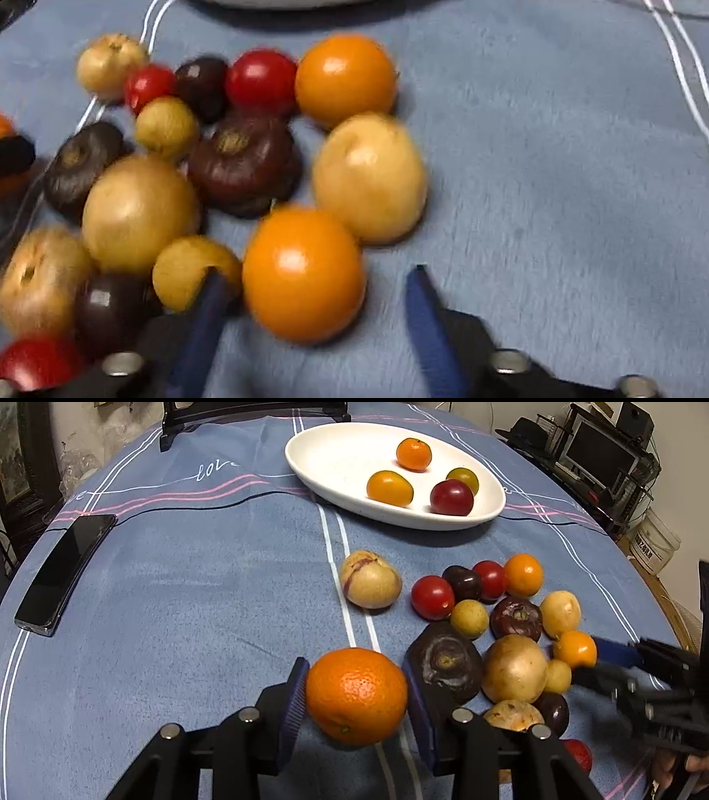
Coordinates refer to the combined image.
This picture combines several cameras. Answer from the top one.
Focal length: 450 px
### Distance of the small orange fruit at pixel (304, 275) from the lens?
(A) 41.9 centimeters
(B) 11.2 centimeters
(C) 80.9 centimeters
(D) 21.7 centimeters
(B) 11.2 centimeters

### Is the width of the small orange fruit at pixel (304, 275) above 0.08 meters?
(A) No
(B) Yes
(A) No

